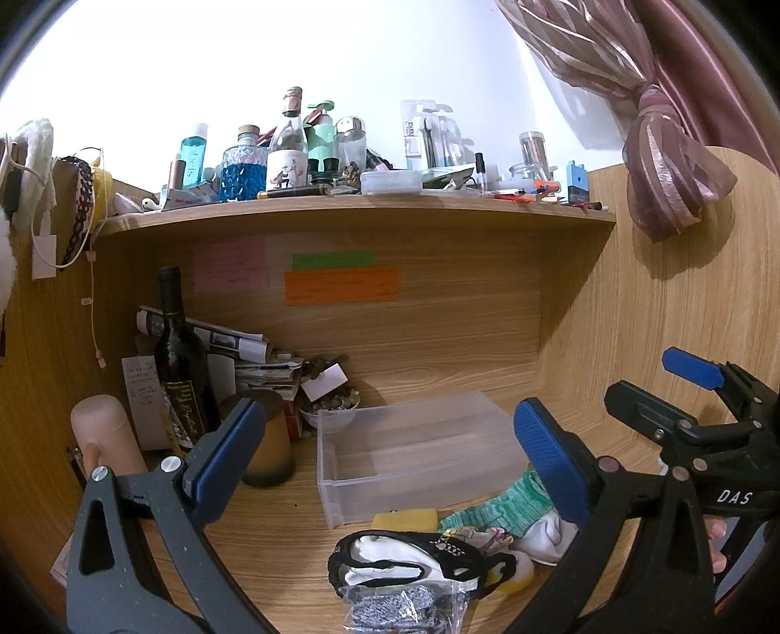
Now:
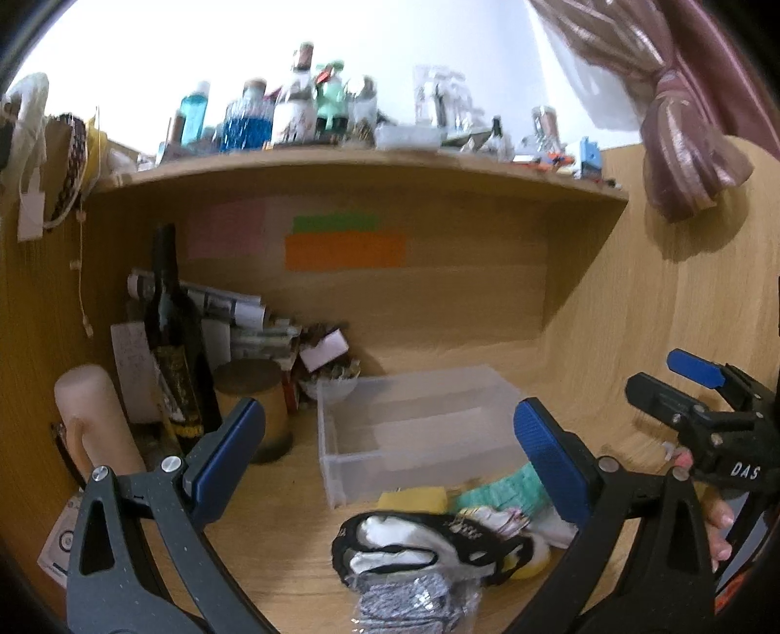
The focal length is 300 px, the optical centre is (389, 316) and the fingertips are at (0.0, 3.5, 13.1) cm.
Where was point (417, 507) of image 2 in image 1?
[407, 527]
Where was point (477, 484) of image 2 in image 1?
[465, 505]
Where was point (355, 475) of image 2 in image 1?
[352, 498]
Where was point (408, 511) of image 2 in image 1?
[399, 530]
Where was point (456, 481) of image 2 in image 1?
[446, 503]
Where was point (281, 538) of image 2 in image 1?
[282, 555]
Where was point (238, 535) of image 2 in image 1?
[241, 552]
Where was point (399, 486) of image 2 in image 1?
[392, 508]
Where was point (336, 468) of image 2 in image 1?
[334, 492]
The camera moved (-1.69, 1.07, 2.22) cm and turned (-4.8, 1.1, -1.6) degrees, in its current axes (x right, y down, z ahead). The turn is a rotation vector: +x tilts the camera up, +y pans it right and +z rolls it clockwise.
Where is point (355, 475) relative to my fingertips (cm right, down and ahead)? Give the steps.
In image 1: (352, 498)
Lens distortion: too large to triangulate
Depth by eye ≈ 25.4 cm
Right of the camera ≈ -3.2 cm
Down from the camera ≈ 15.0 cm
Offset = (right, down, depth) − fingertips = (-3.2, 15.0, 25.4) − (0.0, 3.5, 13.1) = (-3.2, 11.5, 12.3) cm
Between the fingers? no
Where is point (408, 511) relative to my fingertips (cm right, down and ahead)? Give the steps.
In image 1: (399, 530)
Lens distortion: too large to triangulate
Depth by eye ≈ 21.5 cm
Right of the camera ≈ 1.6 cm
Down from the camera ≈ 16.5 cm
Offset = (right, down, depth) − fingertips = (1.6, 16.5, 21.5) − (0.0, 3.5, 13.1) = (1.6, 13.0, 8.4) cm
Between the fingers? no
